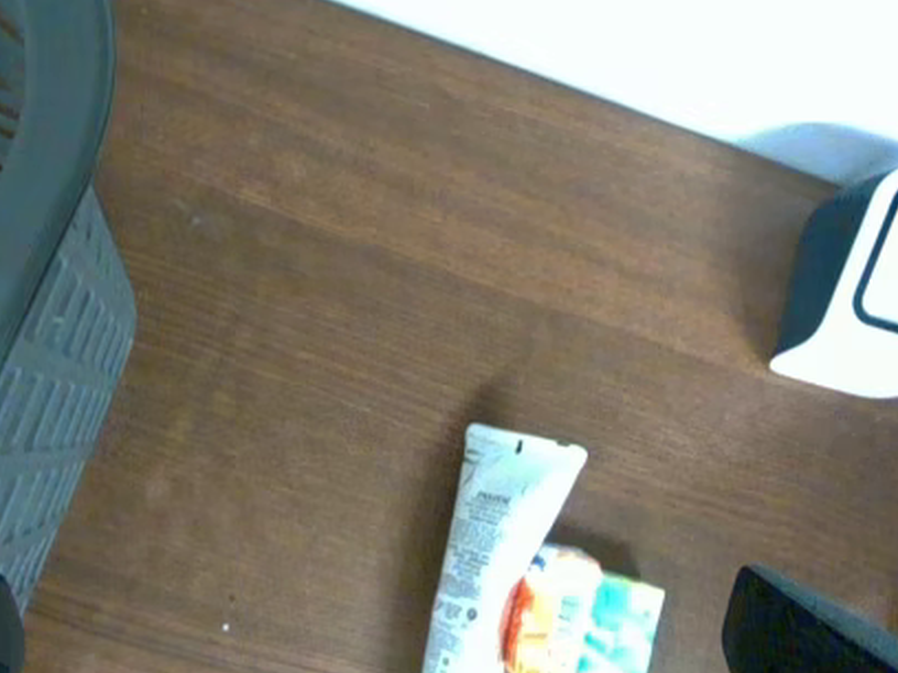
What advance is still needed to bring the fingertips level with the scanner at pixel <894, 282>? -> Around 31.2 centimeters
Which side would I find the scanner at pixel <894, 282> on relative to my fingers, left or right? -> Right
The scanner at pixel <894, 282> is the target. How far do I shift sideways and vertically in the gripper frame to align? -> Right by 29.4 centimeters, then down by 6.6 centimeters
